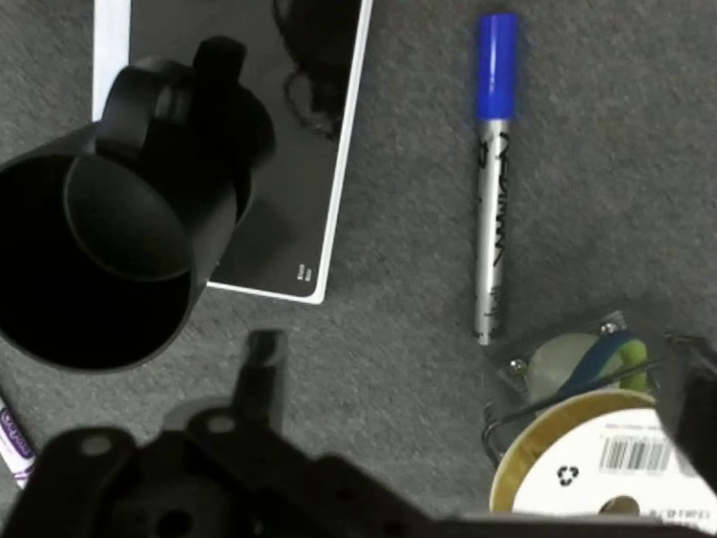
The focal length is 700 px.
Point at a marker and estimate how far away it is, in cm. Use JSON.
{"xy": [495, 44], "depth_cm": 31.1}
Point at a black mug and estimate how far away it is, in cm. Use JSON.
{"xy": [96, 227], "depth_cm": 31.5}
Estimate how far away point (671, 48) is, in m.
0.325
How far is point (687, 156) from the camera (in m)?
0.344
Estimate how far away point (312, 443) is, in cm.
41.7
